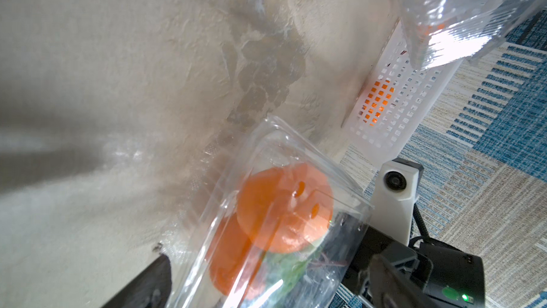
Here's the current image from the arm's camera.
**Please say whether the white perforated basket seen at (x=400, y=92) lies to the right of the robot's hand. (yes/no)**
Yes

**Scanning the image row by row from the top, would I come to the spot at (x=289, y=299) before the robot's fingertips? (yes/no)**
No

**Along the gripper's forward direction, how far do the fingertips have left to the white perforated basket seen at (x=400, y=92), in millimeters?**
263

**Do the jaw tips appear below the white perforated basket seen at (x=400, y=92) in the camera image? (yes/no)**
Yes

